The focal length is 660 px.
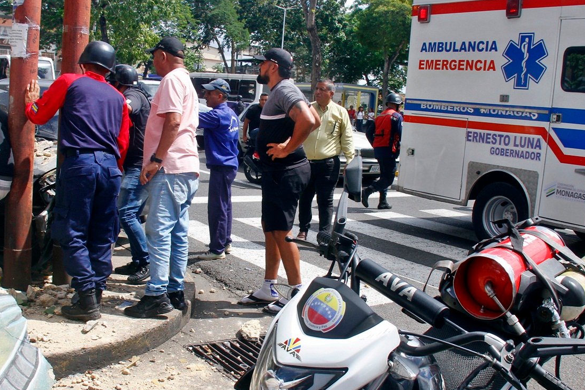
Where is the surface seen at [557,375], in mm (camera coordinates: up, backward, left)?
(-624, -2305, -912)

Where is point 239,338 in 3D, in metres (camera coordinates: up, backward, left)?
(-1.06, -4.82, 0.39)

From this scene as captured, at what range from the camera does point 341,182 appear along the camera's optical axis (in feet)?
46.7

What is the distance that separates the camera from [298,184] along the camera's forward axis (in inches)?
205

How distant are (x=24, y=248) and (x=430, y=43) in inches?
246

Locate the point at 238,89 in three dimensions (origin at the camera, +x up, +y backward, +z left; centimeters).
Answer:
(462, -2894, 235)

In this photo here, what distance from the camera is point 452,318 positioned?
2.96 meters

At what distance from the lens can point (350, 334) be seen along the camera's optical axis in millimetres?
2062

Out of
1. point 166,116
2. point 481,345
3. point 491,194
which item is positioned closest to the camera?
point 481,345

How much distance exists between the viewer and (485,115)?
332 inches

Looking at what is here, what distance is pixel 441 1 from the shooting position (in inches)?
349

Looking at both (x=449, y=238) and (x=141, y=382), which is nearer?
(x=141, y=382)

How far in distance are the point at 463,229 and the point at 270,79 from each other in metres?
5.63

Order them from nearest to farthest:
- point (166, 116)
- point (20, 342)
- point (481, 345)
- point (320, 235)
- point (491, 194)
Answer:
1. point (481, 345)
2. point (320, 235)
3. point (20, 342)
4. point (166, 116)
5. point (491, 194)

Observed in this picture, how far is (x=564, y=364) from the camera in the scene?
4863mm

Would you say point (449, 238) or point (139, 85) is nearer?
point (139, 85)

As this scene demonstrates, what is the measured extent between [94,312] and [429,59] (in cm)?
628

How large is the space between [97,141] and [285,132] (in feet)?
4.94

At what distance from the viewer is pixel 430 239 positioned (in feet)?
29.4

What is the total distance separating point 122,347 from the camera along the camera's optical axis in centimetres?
415

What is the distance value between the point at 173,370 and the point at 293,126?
2066 mm

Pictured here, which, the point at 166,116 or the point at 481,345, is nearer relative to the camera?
the point at 481,345

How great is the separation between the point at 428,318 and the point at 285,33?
157 ft
